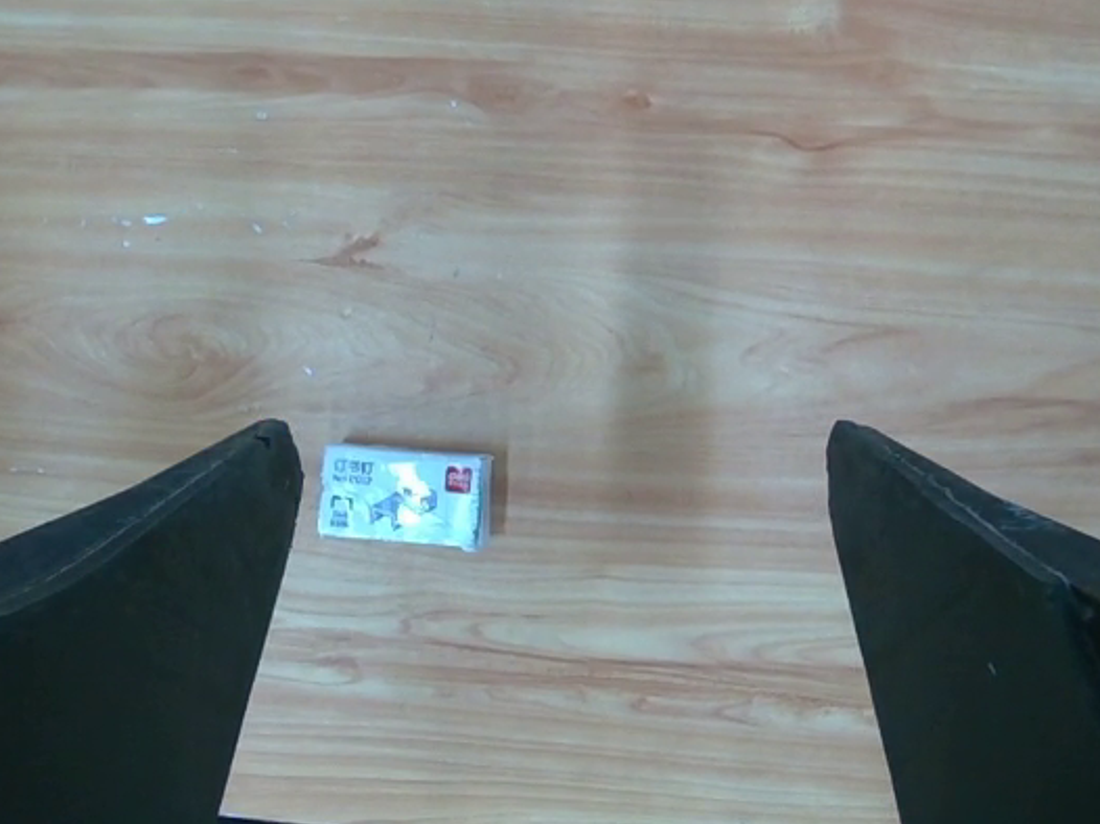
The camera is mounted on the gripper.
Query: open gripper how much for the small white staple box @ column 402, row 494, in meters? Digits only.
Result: 0.030
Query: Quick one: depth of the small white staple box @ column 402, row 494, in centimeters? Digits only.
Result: 29.4
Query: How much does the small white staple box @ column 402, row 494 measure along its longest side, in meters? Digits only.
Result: 0.057
